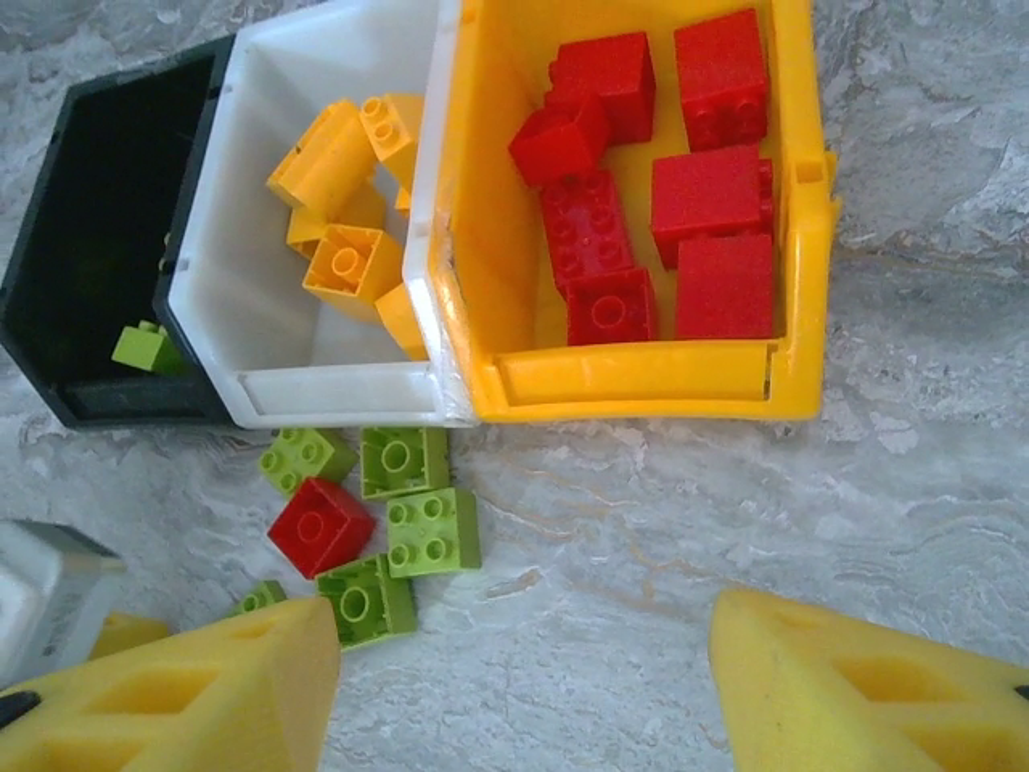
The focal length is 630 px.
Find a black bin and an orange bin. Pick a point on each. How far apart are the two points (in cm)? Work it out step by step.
Black bin: at (113, 195), depth ≈ 34.9 cm
Orange bin: at (643, 378), depth ≈ 21.3 cm
Difference in the image plane ≈ 28.9 cm
Depth difference = 34.9 - 21.3 = 13.6 cm
Total distance = √(difference in the image plane² + depth difference²) = √(28.9² + 13.6²) = 31.9 cm
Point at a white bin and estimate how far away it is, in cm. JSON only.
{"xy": [346, 396], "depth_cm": 25.8}
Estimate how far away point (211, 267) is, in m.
0.263
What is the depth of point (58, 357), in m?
0.319
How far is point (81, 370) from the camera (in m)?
0.329
